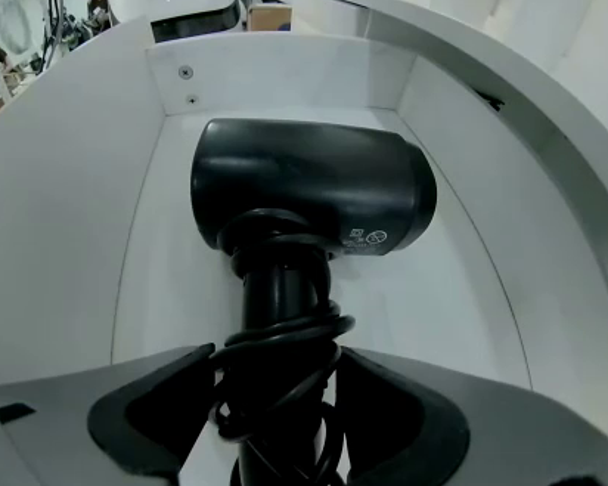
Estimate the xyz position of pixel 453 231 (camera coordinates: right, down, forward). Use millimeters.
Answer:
(123, -10, 168)

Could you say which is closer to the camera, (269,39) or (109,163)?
(109,163)

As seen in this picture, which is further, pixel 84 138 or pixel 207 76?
pixel 207 76

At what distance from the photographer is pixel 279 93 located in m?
0.20

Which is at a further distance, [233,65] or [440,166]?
[440,166]

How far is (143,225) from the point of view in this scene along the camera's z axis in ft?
0.44

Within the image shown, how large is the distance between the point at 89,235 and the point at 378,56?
29.0 cm

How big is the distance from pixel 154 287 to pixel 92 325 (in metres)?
0.04

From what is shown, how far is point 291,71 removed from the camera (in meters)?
0.19

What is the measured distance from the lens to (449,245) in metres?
0.16

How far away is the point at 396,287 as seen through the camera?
141 mm

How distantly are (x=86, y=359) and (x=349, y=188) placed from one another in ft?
0.52

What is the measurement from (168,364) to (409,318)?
0.13 metres

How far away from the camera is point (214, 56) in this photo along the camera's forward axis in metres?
0.16

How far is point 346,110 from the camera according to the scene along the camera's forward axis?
22.9 cm

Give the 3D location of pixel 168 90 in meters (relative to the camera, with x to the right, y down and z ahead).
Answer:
(-0.127, -0.150, 0.168)

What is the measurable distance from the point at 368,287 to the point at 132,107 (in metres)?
0.22

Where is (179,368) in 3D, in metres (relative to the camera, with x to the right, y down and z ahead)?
(-0.040, 0.042, 0.061)

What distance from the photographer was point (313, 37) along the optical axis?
0.17 metres

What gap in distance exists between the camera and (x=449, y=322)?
13.5 centimetres

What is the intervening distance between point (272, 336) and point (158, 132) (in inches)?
8.33

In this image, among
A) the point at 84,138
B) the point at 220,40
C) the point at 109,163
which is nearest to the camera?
the point at 84,138

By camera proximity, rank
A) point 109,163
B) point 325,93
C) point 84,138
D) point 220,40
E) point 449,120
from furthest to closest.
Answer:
point 325,93
point 449,120
point 220,40
point 109,163
point 84,138
